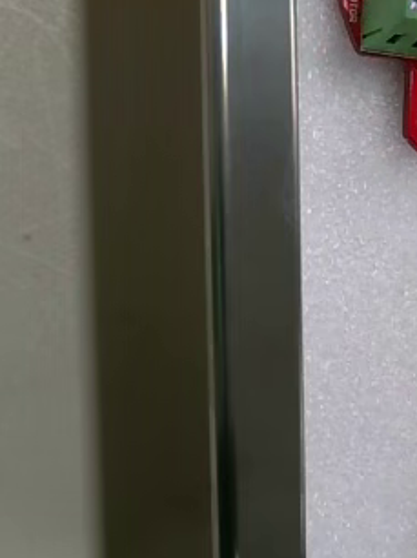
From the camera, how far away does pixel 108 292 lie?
11.3 cm

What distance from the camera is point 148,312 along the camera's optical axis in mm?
117

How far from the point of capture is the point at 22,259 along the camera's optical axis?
0.348 ft

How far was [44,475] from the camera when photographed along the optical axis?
111mm

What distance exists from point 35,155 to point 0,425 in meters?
0.04

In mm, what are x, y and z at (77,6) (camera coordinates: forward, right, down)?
(105, -19, -40)

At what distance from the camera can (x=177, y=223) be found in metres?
0.12

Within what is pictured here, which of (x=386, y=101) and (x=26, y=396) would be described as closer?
(x=26, y=396)

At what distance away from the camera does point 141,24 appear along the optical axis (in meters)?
0.11

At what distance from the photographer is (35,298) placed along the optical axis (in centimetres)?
10.8

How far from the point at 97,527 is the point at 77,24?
7.7 cm

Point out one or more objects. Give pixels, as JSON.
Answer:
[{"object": "metal tray", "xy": [250, 115]}]

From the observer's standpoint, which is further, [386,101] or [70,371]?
[386,101]

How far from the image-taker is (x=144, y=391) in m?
0.12

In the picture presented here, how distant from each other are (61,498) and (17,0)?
7.3cm

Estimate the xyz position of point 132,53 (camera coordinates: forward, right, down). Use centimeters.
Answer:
(11.1, -1.2, -3.5)
